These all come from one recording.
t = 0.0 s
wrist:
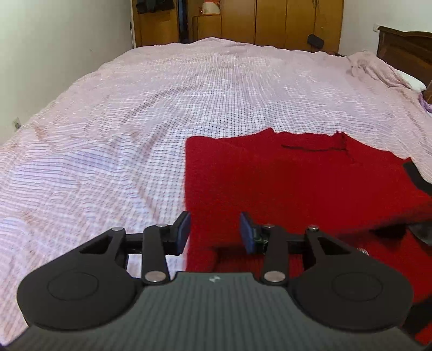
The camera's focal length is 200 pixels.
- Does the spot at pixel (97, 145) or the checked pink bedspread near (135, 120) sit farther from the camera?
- the checked pink bedspread near (135, 120)
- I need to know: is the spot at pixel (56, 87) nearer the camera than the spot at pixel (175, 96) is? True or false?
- false
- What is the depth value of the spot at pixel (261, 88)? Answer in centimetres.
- 51.0 cm
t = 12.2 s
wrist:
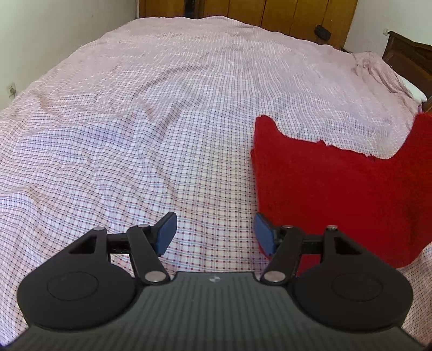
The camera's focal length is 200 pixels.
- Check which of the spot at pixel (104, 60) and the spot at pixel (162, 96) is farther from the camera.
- the spot at pixel (104, 60)
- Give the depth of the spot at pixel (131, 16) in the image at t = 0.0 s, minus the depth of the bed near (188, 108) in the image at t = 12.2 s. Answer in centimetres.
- 207.7 cm
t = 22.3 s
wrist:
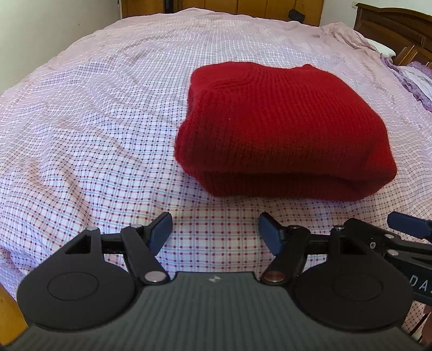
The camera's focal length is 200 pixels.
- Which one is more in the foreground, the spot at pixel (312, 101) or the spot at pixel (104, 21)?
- the spot at pixel (312, 101)
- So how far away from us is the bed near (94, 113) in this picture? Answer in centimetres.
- 26.1 cm
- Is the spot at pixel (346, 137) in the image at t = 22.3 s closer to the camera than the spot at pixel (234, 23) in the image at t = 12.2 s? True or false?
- true
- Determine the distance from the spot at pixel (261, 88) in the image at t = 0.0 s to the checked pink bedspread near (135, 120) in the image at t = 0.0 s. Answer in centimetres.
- 34.0 cm
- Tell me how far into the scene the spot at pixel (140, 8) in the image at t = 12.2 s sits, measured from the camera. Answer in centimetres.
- 226.8 cm
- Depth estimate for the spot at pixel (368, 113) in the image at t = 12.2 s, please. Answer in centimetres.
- 46.0 cm
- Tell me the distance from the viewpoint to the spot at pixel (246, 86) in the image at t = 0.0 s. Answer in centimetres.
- 52.2 cm
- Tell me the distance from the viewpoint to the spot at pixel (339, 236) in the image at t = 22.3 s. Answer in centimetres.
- 8.4 cm
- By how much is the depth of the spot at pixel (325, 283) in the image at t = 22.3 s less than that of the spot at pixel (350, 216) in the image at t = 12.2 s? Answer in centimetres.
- 17.9 cm
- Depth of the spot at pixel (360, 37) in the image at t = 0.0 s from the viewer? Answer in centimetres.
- 154.0 cm
